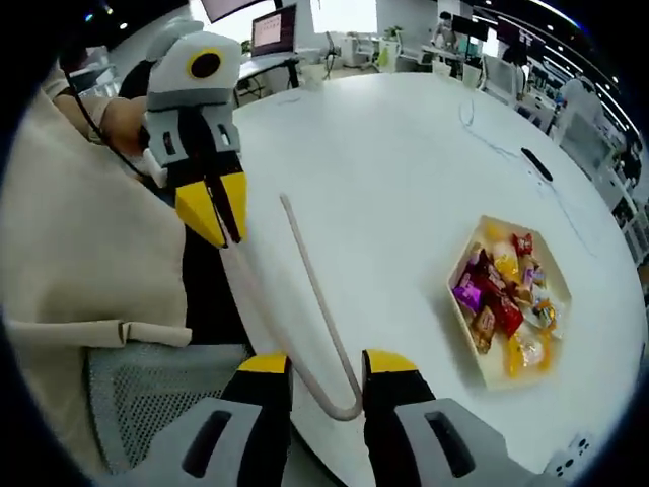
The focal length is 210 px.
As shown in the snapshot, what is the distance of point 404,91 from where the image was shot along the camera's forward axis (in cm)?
49.8

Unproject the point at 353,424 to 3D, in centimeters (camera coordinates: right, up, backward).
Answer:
(2.3, -15.8, -14.6)

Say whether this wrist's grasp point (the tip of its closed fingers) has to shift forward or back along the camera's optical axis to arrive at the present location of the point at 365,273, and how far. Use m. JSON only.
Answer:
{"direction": "forward", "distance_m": 0.094}

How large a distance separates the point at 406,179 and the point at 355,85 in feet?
1.61

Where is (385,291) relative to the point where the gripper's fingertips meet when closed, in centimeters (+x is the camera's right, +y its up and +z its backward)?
(4.7, 1.3, -8.1)

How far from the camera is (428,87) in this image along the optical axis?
1.760ft

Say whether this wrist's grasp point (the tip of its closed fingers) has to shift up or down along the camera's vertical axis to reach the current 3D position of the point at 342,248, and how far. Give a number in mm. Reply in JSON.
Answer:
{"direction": "up", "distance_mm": 58}

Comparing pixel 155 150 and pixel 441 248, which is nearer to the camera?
pixel 155 150

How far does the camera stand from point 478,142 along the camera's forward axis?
342 mm

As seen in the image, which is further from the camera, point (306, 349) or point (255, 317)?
point (255, 317)

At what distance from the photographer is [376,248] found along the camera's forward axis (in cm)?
23.5

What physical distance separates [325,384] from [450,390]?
12.3 cm

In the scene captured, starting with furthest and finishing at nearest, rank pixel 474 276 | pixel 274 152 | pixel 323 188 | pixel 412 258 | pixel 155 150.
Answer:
pixel 274 152 → pixel 323 188 → pixel 412 258 → pixel 474 276 → pixel 155 150

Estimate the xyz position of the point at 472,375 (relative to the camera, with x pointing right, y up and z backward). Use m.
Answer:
(0.145, -0.126, -0.151)

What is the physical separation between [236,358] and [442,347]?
0.662 ft

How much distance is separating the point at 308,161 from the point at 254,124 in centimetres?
24.6

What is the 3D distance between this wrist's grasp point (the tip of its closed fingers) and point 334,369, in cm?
7.2

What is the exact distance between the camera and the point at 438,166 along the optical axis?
0.30 meters

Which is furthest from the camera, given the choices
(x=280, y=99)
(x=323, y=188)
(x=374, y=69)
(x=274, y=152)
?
(x=374, y=69)

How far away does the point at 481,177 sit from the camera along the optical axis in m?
0.28

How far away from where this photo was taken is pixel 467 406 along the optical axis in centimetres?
13.5

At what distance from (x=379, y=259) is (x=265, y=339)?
0.15 meters

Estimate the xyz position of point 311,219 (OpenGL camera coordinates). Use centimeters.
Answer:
(-2.0, 3.8, -26.3)

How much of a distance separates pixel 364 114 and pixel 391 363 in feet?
1.59

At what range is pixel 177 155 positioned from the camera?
0.11 metres

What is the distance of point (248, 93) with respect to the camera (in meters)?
2.23

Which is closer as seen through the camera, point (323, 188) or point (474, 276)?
point (474, 276)
